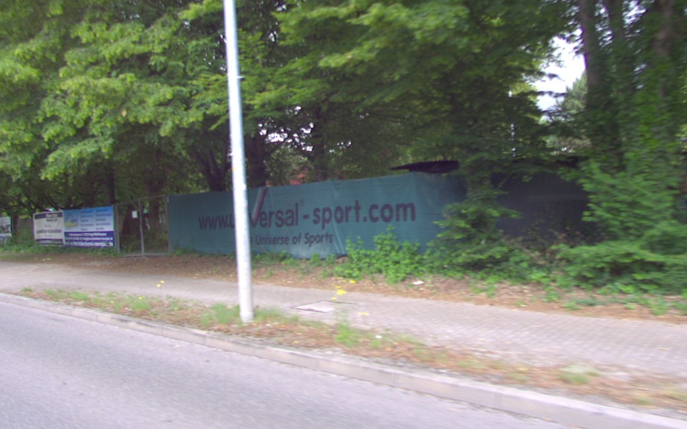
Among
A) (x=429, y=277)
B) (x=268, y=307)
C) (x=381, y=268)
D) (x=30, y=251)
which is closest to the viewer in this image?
(x=268, y=307)

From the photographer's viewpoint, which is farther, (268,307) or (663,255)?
(268,307)

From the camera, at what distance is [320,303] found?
9.15 meters

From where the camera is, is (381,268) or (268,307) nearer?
(268,307)

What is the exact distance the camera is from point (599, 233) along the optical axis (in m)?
12.2

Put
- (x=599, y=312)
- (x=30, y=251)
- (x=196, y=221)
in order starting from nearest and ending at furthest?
1. (x=599, y=312)
2. (x=196, y=221)
3. (x=30, y=251)

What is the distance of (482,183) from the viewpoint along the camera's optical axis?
10.8m

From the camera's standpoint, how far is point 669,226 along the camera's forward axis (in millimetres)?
7647

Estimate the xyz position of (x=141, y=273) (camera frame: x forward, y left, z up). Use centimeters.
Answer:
(1556, 563, -161)

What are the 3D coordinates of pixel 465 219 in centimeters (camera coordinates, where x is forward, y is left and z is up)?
(1056, -228, -10)

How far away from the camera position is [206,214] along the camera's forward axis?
17126mm

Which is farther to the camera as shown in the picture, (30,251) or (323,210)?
(30,251)

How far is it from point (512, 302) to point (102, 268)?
1406 cm

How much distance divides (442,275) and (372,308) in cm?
275

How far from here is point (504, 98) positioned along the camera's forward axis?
9975mm

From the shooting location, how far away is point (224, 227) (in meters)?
16.2

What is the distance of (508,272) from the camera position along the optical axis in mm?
9780

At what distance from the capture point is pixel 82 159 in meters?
12.0

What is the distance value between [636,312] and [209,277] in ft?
31.5

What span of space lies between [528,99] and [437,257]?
3.44 metres

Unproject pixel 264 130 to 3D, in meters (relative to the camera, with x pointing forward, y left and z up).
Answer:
(13.75, 1.93, 2.01)

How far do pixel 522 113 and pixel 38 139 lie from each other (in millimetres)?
10670

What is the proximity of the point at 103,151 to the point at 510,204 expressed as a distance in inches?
346
